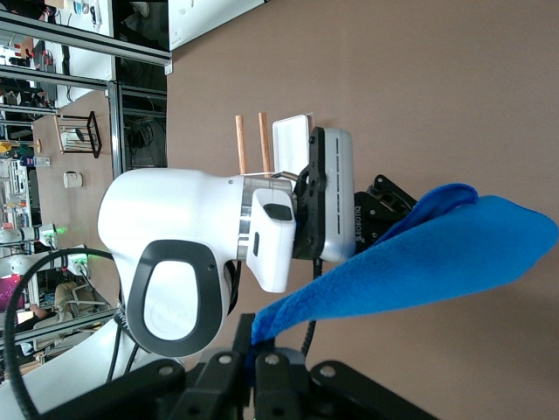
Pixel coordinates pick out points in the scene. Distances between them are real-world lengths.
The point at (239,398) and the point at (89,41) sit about 1.16 meters from each other.
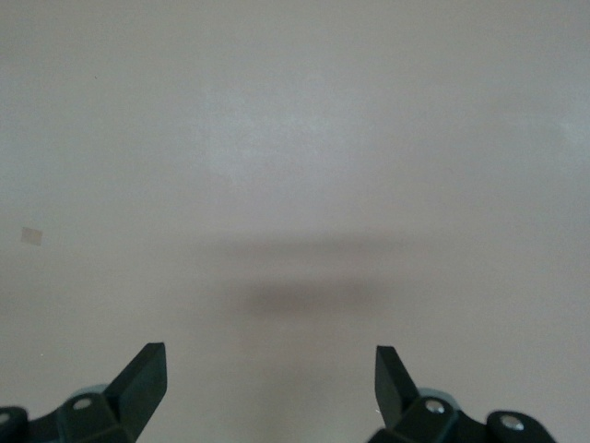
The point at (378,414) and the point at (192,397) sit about 0.31 meters from each other.
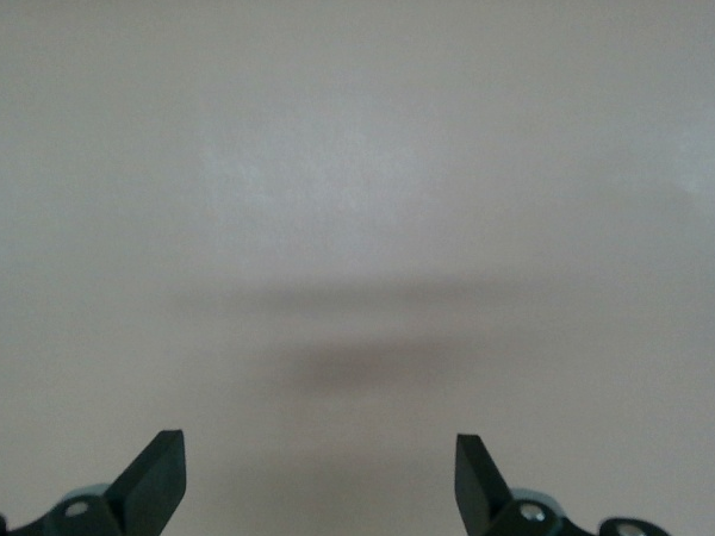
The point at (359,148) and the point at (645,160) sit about 0.33 meters from each other.
